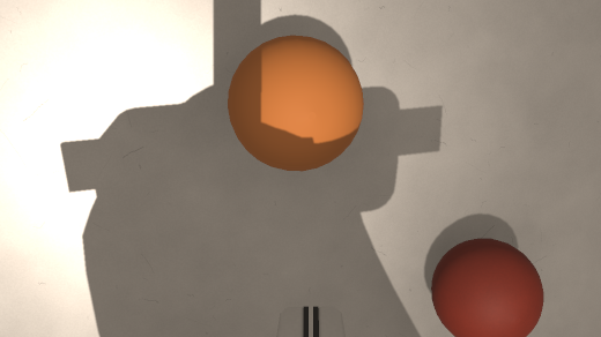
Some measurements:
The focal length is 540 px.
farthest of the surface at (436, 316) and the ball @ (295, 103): The surface at (436, 316).
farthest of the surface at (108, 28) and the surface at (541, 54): The surface at (541, 54).
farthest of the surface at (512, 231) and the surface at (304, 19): The surface at (512, 231).
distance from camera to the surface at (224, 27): 0.240 m.
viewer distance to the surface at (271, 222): 0.270 m.
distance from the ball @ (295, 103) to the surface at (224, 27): 0.065 m.
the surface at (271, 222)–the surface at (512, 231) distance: 0.140 m.
